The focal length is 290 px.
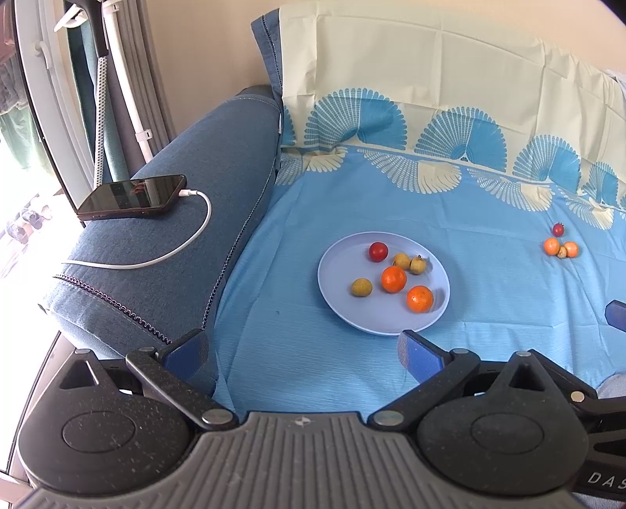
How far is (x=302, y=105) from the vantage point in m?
0.61

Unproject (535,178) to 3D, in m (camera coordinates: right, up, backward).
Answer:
(0.641, 0.234, -0.598)

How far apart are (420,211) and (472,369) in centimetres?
50.4

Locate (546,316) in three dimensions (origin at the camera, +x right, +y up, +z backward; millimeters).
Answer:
(392, -89, -347)

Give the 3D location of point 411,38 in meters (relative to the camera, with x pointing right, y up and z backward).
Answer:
(0.246, 0.518, -0.495)

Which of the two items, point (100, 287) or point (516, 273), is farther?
point (516, 273)

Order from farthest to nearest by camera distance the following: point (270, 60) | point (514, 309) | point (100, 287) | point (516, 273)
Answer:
point (270, 60)
point (516, 273)
point (514, 309)
point (100, 287)

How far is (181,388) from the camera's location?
0.232 ft

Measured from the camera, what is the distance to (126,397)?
6.0cm

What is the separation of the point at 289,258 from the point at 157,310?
9.61 inches

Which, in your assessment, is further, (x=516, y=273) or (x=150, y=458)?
(x=516, y=273)

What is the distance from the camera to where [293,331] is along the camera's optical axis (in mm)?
372

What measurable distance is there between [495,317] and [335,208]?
345mm

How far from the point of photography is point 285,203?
1.788ft

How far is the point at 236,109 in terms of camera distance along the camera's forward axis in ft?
1.89

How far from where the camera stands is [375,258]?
0.44 meters

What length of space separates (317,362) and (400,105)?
59.4 cm

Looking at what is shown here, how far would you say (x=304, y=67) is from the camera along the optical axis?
569 mm

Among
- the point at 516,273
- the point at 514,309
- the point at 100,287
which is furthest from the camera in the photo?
the point at 516,273

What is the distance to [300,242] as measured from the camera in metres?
0.49

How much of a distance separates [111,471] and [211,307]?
34.1cm

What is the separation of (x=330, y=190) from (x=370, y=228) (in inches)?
5.03
